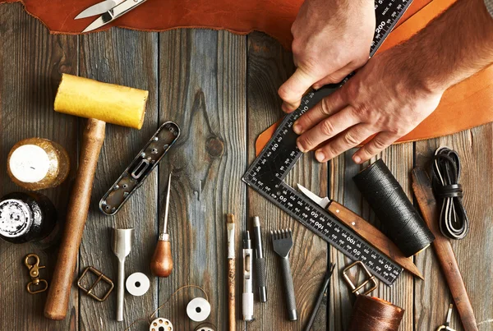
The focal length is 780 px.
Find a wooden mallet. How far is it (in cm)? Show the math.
Position in the image: (90, 149)
Edge pixels: (52, 319), (105, 84)
Size in pixels = √((105 − 52)² + (319 − 84)²) = 241 px
Physical size ≈ 25.7 cm
Depth = focal length × physical size / size in pixels = 780 × 25.7 / 241 = 83.2 cm
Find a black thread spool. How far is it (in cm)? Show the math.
Position in the image: (393, 209)
Edge pixels: (366, 167), (421, 250)
Size in pixels = √((421 − 366)² + (250 − 167)²) = 100 px
Physical size ≈ 10.7 cm
Depth = focal length × physical size / size in pixels = 780 × 10.7 / 100 = 83.5 cm
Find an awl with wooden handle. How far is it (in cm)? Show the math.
Position in the image: (163, 246)
Edge pixels: (160, 276), (170, 173)
Size in pixels = √((170 − 160)² + (276 − 173)²) = 103 px
Physical size ≈ 11.2 cm
Depth = focal length × physical size / size in pixels = 780 × 11.2 / 103 = 84.8 cm
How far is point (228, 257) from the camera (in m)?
0.852
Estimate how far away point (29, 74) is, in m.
0.864
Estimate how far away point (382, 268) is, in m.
0.866
